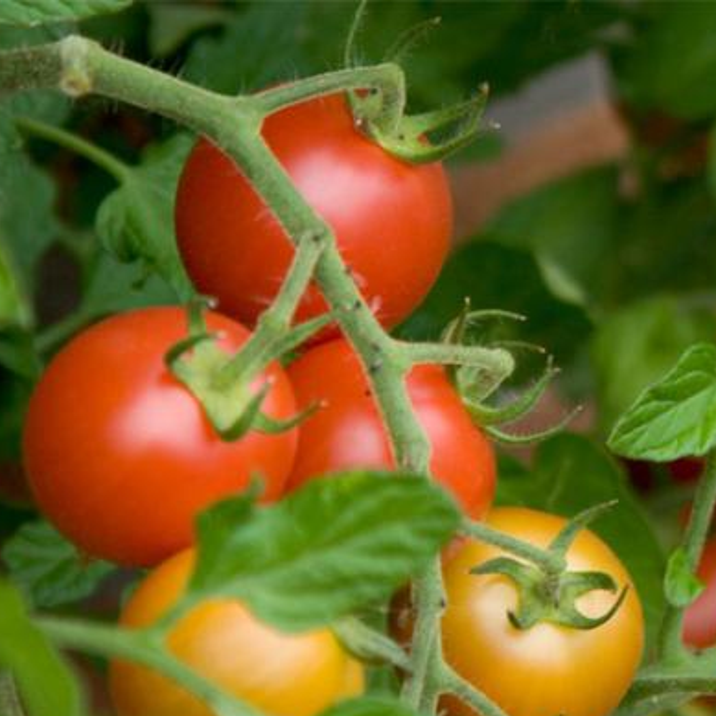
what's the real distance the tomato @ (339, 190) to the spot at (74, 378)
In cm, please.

roughly 6.6 centimeters

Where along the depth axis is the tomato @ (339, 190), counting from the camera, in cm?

roughly 58.2 centimeters

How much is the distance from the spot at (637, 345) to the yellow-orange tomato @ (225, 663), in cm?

roughly 33.0 centimeters

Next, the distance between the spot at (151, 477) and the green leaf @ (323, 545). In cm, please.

roughly 8.9 centimeters

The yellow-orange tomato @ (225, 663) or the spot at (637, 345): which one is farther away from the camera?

the spot at (637, 345)

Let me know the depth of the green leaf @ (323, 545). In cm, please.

roughly 47.6 centimeters

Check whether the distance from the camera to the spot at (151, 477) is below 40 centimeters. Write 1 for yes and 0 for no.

0

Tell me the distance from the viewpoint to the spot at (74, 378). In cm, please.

roughly 56.6 centimeters

